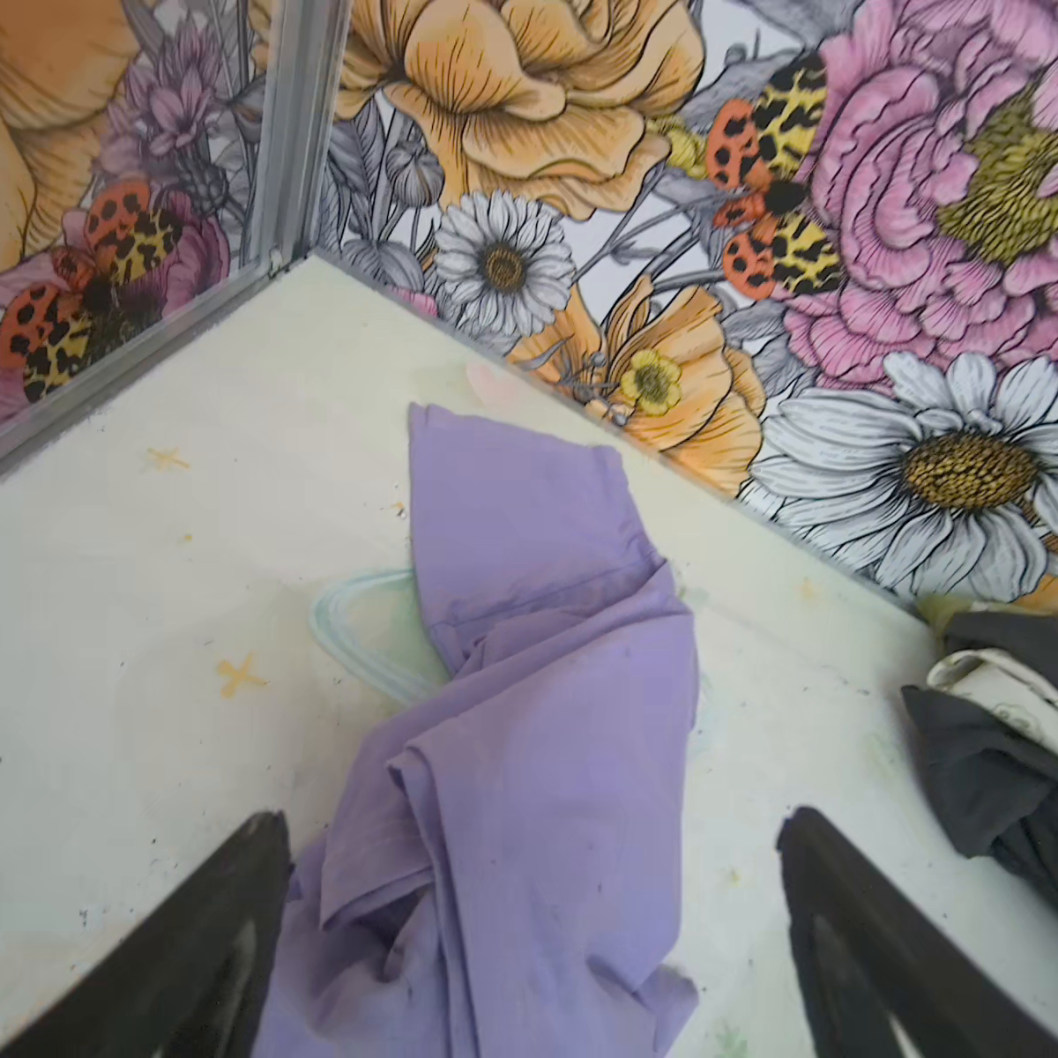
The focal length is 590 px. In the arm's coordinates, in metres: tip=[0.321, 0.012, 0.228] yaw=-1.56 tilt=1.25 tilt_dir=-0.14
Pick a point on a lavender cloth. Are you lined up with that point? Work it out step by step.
Lavender cloth: at (538, 734)
Going straight down, the gripper lands at: (354, 977)
Gap right in the image ≈ 0.058 m
Gap up in the image ≈ 0.078 m
Image right, in the arm's axes = (cos(yaw), sin(yaw)) = (cos(-1.56), sin(-1.56)) = (0.011, -1.000)
Image up, in the arm's axes = (-sin(yaw), cos(yaw)) = (1.000, 0.011)
Move = gap right × image right + gap up × image up = 0.058 × (0.011, -1.000) + 0.078 × (1.000, 0.011) = (0.079, -0.057) m
Goal = tip + move = (0.321, 0.012) + (0.079, -0.057) = (0.400, -0.045) m
Distance to move = √(0.079² + (-0.057)²) = 0.097 m
Lined up (within 0.02 m)? 0.097 ≥ 0.02, so no
